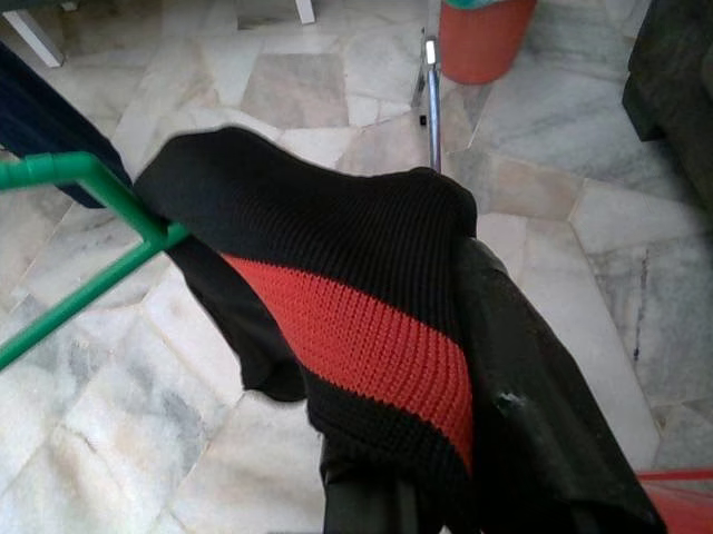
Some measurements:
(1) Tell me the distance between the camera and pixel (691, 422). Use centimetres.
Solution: 74.6 cm.
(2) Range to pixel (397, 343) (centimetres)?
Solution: 5.8 cm.
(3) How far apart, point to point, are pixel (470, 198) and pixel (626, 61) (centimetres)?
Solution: 122.4 cm.
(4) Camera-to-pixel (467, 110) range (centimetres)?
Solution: 104.4 cm.
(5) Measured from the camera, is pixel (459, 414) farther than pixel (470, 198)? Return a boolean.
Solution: False
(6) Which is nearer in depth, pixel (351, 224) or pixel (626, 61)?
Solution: Pixel (351, 224).
